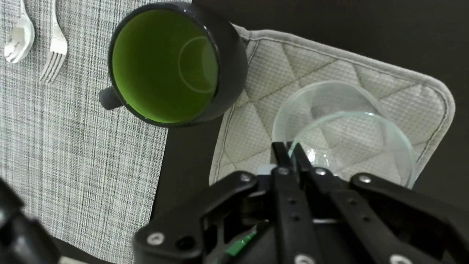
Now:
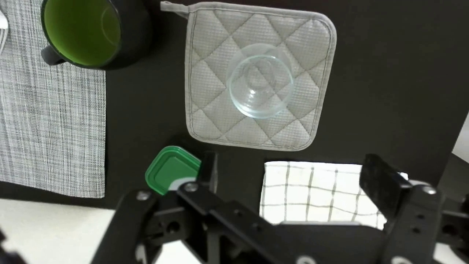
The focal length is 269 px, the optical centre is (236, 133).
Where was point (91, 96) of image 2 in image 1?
[148, 144]
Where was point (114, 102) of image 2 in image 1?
[174, 156]
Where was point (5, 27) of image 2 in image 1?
[63, 51]
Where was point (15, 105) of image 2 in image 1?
[57, 142]
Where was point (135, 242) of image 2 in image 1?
on the gripper
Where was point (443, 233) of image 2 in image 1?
on the gripper
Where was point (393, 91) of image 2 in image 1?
out of view
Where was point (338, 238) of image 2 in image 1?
on the gripper
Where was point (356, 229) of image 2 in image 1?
on the gripper
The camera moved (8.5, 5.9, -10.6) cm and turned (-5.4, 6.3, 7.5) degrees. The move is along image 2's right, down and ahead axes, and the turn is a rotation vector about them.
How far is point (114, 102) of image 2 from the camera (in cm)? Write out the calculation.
In image 1: (174, 156)
Lens distortion: small
Without the rotation = (174, 156) rotated by (5.4, -6.3, -7.5) degrees = (144, 141)
Shift in y = 141 - 102 = 39 px
Pixels from centre = 141 - 133 = 8 px
Depth = (focal length · move down - pixels from centre · move ahead) / shift = (269 · 5.9 - 8 · (-10.6)) / 39 = (1587.1 - (-84.8)) / 39 = 1671.9 / 39 = 42.9 cm
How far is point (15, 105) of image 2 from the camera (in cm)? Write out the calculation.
In image 1: (57, 142)
Lens distortion: small
Without the rotation = (57, 142) rotated by (5.4, -6.3, -7.5) degrees = (13, 144)
Shift in y = 144 - 105 = 39 px
Pixels from centre = 144 - 133 = 11 px
Depth = (focal length · move down - pixels from centre · move ahead) / shift = (269 · 5.9 - 11 · (-10.6)) / 39 = (1587.1 - (-116.6)) / 39 = 1703.7 / 39 = 43.7 cm
